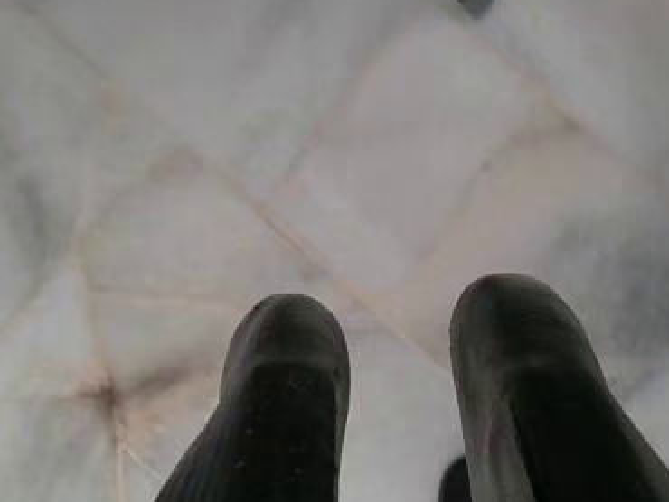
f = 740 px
<question>Need depth of the tiled floor seen at [129, 170] from the camera.</question>
<answer>0.672 m.</answer>
<question>Tell me how far into the scene the spot at pixel [405, 188] sits, measured from the camera.</question>
<answer>0.642 m.</answer>
<question>What's the range from the camera to the spot at pixel [11, 403]?</question>
<answer>0.655 m.</answer>
<question>How far into the scene is the spot at pixel [386, 246], counting from the camera?</question>
<answer>0.637 m.</answer>
<question>What's the 3D distance the spot at pixel [664, 221] to the tiled floor seen at [129, 170]?</question>
<answer>0.470 m.</answer>
<question>What's the z-distance of the spot at pixel [418, 354] from the camera?</question>
<answer>0.620 m.</answer>
<question>Let me know the depth of the spot at pixel [664, 221].</question>
<answer>0.616 m.</answer>
<question>What's the z-distance of the spot at pixel [279, 197] from the camera?</question>
<answer>0.651 m.</answer>
